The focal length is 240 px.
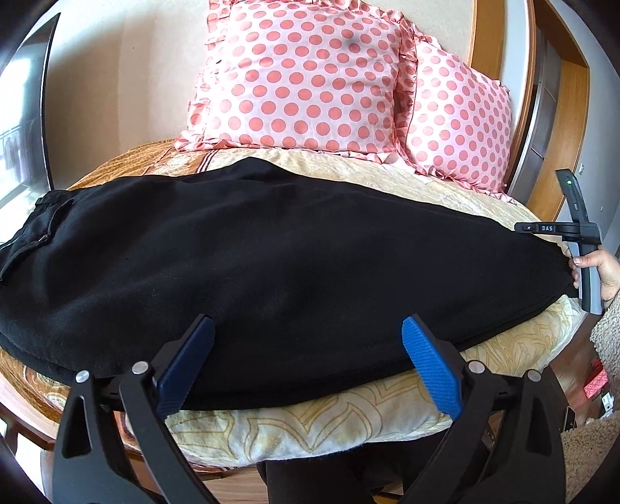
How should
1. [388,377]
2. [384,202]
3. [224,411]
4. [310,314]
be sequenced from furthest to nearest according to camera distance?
[384,202]
[310,314]
[388,377]
[224,411]

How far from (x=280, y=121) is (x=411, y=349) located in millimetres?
440

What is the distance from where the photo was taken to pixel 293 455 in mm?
77

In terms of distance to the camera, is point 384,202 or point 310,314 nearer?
point 310,314

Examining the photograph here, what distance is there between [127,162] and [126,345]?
40.0cm

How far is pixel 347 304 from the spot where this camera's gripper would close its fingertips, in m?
0.023

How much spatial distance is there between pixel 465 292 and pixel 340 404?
12.9 centimetres

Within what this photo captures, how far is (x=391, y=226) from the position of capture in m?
0.207

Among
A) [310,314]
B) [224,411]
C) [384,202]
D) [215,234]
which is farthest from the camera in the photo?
[384,202]

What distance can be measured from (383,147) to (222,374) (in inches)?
20.21

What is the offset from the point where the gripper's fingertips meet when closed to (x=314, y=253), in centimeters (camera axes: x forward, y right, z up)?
(3.1, 0.3, 3.5)

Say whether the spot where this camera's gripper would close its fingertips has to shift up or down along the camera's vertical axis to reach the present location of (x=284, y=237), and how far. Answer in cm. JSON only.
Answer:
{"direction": "up", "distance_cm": 4.6}

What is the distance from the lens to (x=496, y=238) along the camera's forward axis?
0.224 metres

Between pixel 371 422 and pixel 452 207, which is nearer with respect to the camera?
pixel 371 422

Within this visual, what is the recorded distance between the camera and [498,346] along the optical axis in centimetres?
12.4

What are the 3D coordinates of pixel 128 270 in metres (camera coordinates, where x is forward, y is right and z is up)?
(0.122, -0.118, -0.011)

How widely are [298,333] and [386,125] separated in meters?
0.506

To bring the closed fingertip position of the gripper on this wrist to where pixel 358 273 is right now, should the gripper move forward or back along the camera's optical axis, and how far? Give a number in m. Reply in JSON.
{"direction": "forward", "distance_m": 0.024}

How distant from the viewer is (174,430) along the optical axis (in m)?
0.067

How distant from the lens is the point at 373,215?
0.711 feet

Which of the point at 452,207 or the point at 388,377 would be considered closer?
the point at 388,377

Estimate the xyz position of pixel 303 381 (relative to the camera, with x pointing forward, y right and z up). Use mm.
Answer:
(94, -3, -56)

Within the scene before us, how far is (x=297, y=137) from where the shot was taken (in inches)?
16.77

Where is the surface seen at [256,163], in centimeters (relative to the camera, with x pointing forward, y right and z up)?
(25.8, -6.2, 10.5)

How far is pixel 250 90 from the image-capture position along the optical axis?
368mm

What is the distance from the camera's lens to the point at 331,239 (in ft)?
0.580

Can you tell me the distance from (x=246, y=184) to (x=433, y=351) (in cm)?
20.8
